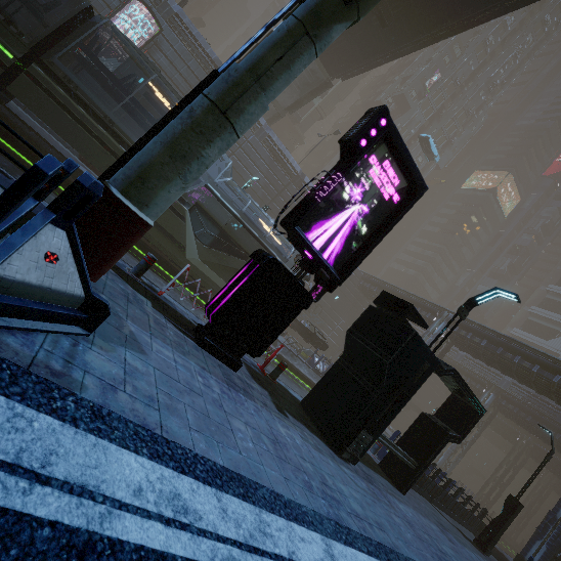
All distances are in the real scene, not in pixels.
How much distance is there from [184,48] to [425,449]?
32247 millimetres

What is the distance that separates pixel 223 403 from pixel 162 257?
11595 mm

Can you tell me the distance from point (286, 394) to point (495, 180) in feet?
266

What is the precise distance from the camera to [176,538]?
2.31m

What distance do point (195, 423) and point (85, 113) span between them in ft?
41.0

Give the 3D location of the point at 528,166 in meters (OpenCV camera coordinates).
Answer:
(56.40, -26.01, 71.62)

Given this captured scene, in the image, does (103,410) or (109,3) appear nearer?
(103,410)

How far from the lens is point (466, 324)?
2850 centimetres

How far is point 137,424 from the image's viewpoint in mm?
2995

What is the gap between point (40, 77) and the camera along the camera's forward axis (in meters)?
11.0

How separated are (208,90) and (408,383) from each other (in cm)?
748

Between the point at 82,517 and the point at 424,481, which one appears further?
the point at 424,481

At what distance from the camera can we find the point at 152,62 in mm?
13048

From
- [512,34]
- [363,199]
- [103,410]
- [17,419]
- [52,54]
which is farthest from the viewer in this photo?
[512,34]

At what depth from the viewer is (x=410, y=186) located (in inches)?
294

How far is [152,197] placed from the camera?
14.5 feet

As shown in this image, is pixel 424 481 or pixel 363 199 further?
pixel 424 481

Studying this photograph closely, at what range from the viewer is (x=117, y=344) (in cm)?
392

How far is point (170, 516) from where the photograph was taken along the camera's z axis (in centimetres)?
242

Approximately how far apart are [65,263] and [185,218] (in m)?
11.5

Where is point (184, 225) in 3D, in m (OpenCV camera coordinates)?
(-4.16, -2.42, 14.36)

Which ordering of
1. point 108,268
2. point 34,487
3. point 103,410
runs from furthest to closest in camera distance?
1. point 108,268
2. point 103,410
3. point 34,487

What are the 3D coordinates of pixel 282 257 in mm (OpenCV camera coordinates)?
(96, -1212, 16736)
